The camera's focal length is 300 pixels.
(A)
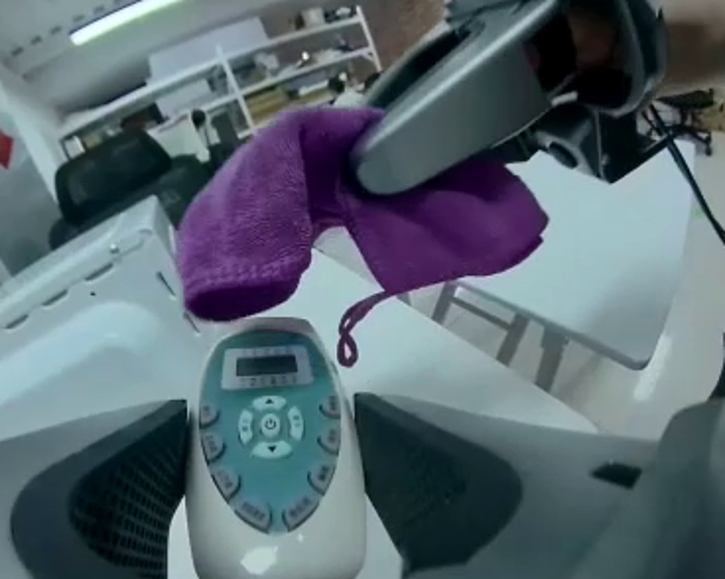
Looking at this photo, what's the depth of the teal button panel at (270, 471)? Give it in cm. About 7.6 centimetres.
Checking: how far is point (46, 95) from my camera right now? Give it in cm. About 169.0 centimetres.
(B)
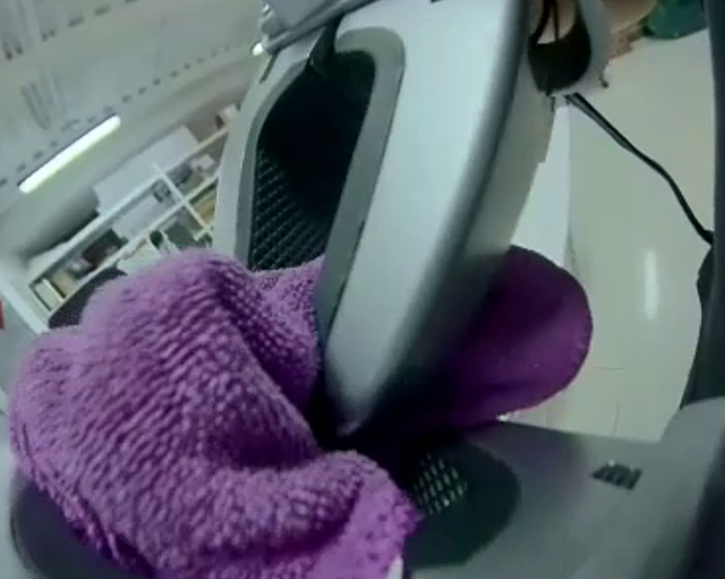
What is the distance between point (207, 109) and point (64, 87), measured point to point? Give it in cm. About 223.4 centimetres.
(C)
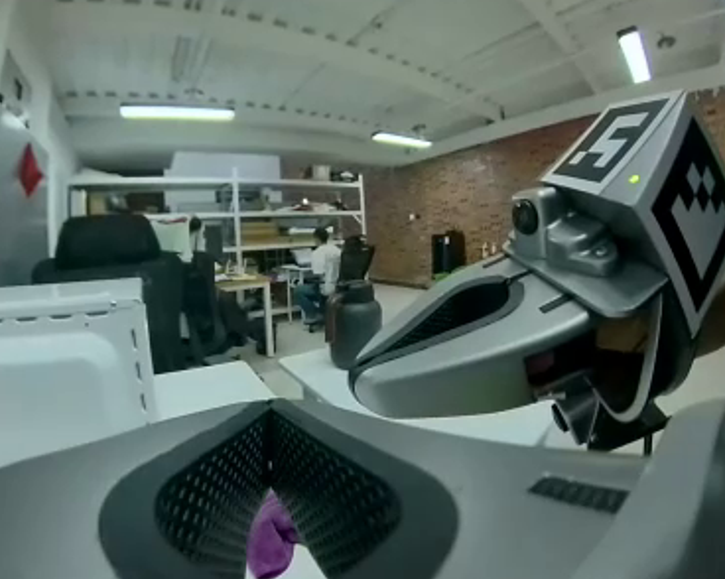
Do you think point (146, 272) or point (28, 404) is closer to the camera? Point (28, 404).
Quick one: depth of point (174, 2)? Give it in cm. About 130.0 centimetres.
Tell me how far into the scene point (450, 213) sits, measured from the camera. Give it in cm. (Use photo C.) About 520.4 centimetres.
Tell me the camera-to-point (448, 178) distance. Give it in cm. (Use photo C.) About 511.8 centimetres.
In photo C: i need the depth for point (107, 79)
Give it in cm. About 187.7 centimetres.
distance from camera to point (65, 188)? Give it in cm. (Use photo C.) About 210.8 centimetres.
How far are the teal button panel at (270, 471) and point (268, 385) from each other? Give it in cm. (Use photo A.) About 2.6 centimetres.
